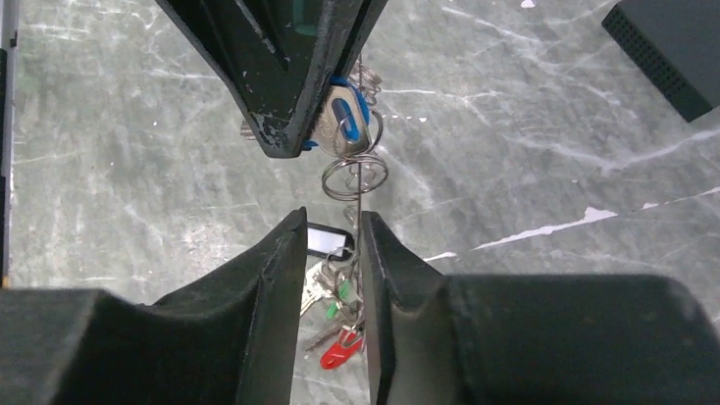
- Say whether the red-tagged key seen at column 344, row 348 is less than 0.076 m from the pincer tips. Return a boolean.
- False
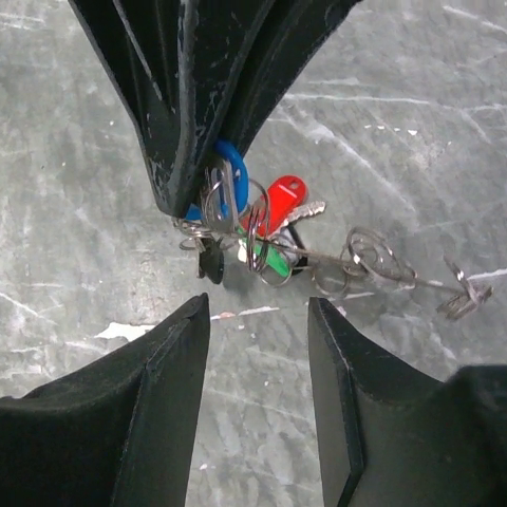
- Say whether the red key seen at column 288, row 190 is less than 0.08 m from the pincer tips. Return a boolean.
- False
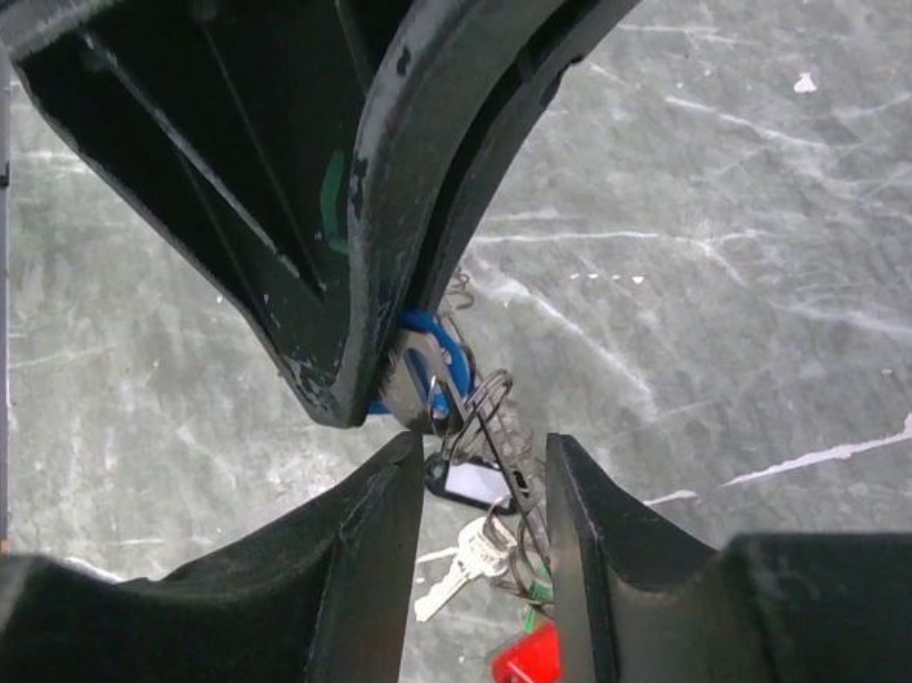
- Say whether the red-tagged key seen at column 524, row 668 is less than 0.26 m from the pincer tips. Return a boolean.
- True
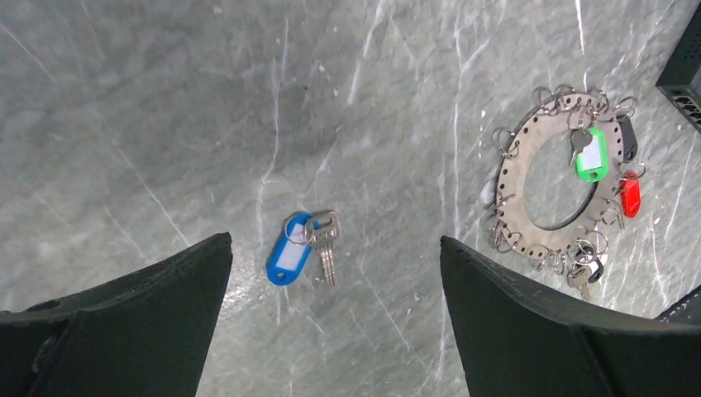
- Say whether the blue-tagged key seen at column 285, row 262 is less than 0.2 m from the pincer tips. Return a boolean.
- True
